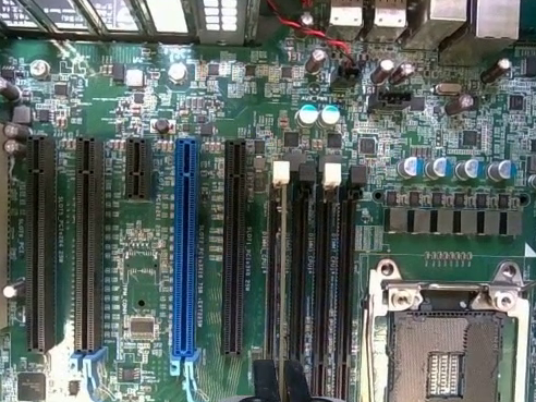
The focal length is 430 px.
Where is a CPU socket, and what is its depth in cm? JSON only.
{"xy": [441, 356], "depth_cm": 18.9}
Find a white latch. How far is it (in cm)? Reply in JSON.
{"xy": [280, 173], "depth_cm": 16.9}
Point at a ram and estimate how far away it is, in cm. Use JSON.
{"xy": [280, 303], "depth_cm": 18.4}
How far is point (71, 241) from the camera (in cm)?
18.4
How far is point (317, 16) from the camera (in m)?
0.177
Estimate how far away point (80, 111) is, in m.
0.183
